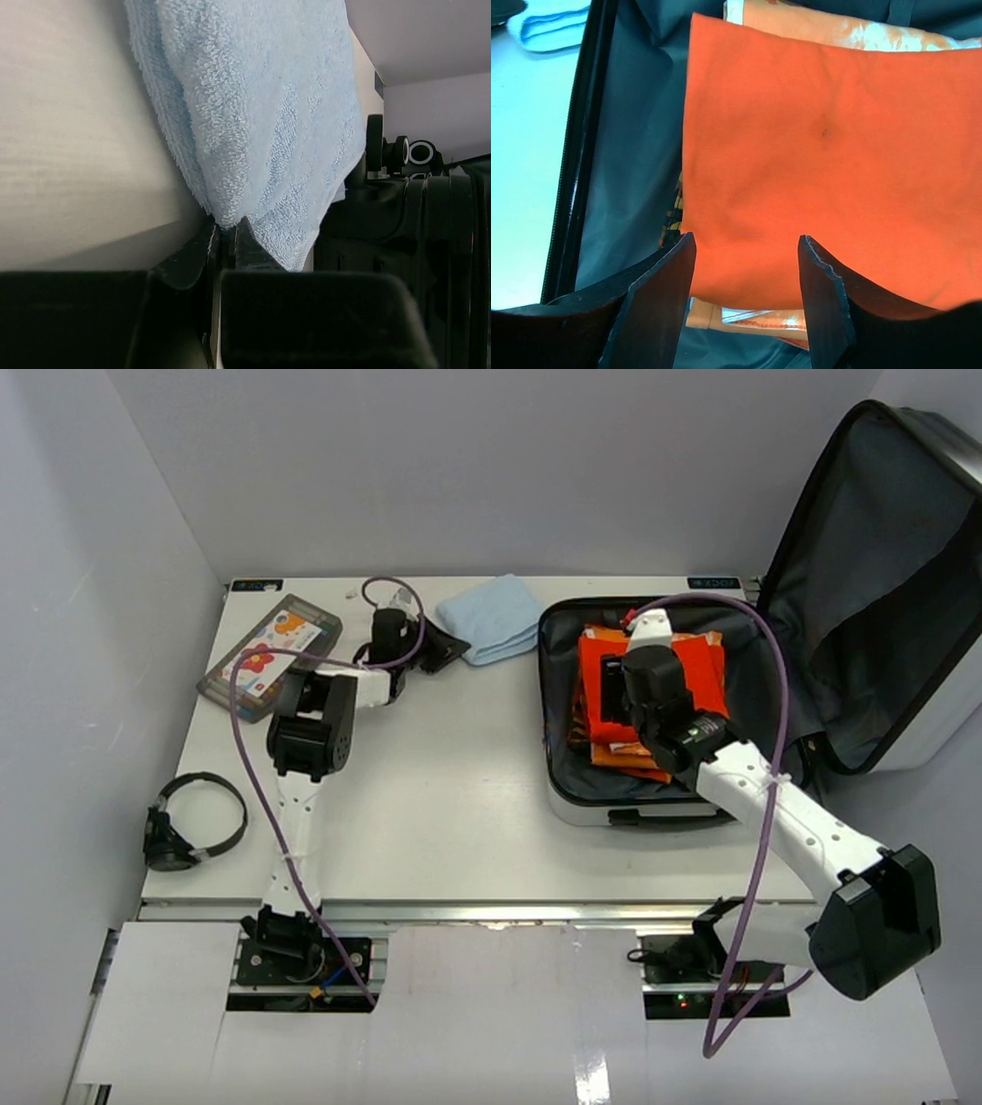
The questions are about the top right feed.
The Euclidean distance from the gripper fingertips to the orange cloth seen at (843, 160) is 11.7 centimeters.
